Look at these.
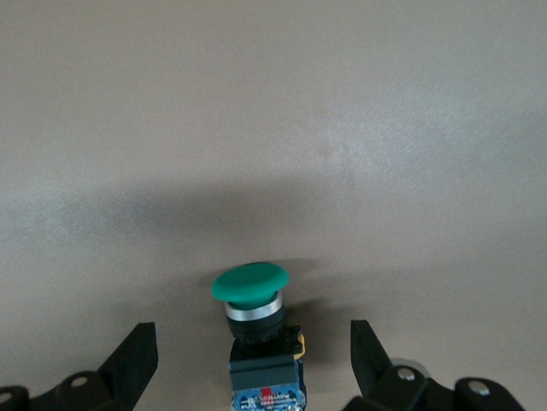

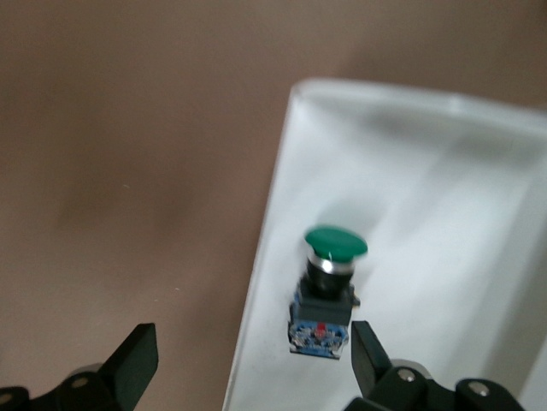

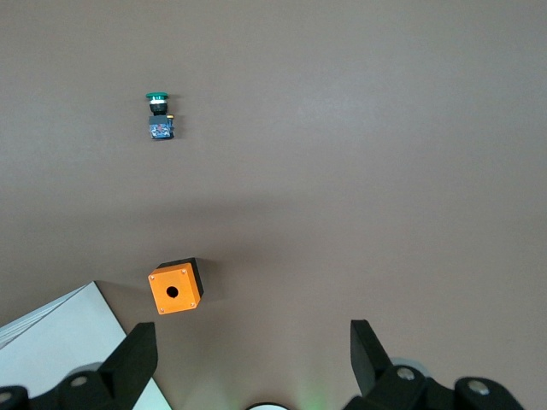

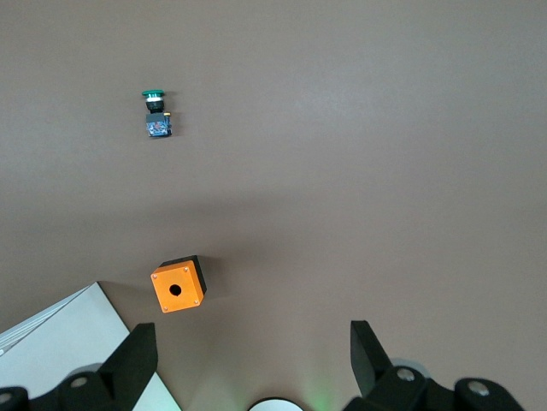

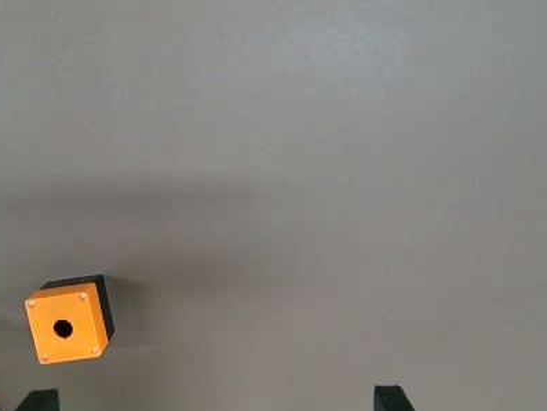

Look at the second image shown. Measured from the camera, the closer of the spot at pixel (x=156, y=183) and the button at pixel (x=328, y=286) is the button at pixel (x=328, y=286).
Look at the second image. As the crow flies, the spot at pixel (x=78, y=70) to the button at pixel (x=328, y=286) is 27.3 centimetres.
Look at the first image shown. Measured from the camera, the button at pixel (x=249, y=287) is 16.4 centimetres away.
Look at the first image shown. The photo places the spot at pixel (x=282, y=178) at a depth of 18.1 centimetres.
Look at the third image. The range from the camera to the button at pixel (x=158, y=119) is 57.5 centimetres.
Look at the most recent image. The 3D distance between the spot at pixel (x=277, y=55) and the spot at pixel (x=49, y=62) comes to 25.7 centimetres.
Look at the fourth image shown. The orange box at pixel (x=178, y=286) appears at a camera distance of 60.6 centimetres.
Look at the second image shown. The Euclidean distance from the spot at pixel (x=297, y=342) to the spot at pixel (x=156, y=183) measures 18.5 centimetres.
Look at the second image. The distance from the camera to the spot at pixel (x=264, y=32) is 26.8 centimetres.
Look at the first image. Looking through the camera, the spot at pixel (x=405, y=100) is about 17.5 centimetres away.
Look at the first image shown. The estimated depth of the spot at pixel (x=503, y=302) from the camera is 18.2 centimetres.
